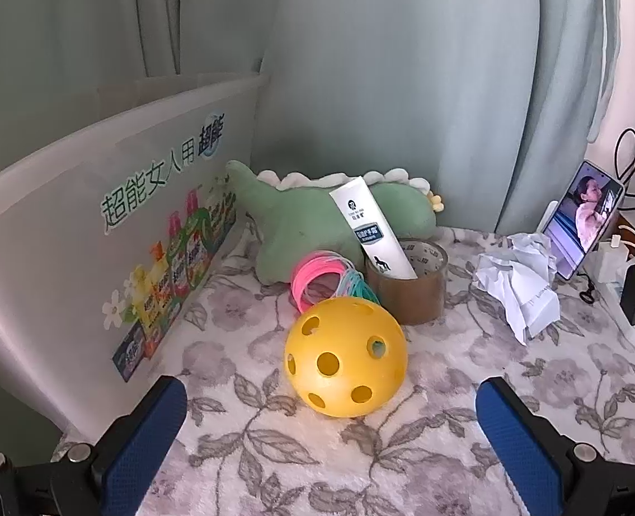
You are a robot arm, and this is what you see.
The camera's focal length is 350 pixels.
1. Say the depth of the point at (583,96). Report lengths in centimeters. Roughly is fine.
33 centimeters
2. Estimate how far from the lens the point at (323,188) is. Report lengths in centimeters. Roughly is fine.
38 centimeters
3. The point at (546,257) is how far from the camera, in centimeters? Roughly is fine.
32 centimeters
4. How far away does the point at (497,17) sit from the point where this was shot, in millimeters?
296 millimeters
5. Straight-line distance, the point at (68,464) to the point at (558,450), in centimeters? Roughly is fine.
12 centimeters
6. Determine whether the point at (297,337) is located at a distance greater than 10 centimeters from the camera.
Yes
